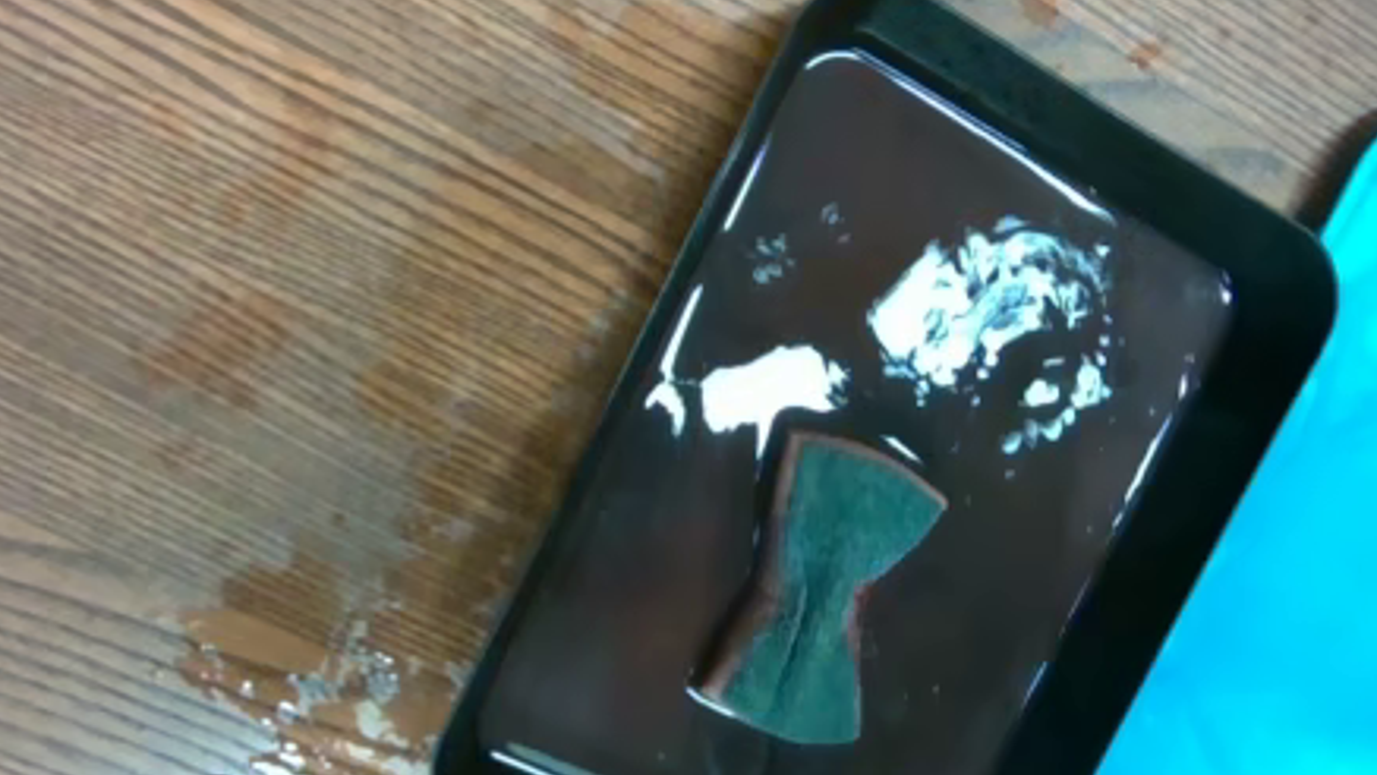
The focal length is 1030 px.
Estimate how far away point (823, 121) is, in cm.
31.6
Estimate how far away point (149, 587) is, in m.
0.31
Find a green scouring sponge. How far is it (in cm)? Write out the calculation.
Position in the image: (855, 515)
Edge pixels: (766, 732), (876, 454)
Span in the image = √((876 - 766)² + (732 - 454)²) = 299 px
Physical span ≈ 9.5 cm
Distance from the camera = focal length · physical span / span in the image = 1030 · 9.5 / 299 = 32.7 cm
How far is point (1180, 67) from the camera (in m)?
0.34
